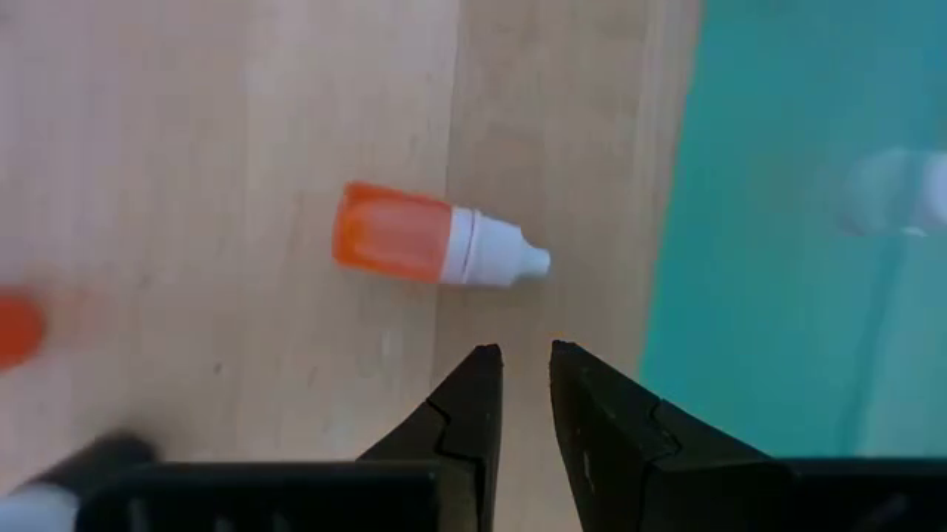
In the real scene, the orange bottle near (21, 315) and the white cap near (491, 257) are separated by 10 centimeters, point to point.
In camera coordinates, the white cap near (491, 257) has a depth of 11 centimeters.
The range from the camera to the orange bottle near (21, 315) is 10 centimeters.
